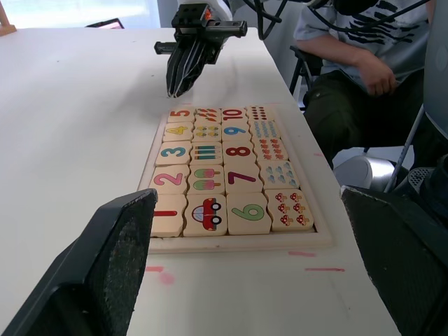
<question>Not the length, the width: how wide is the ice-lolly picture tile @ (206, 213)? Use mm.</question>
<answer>About 28mm</answer>
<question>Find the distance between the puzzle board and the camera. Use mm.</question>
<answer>About 201mm</answer>
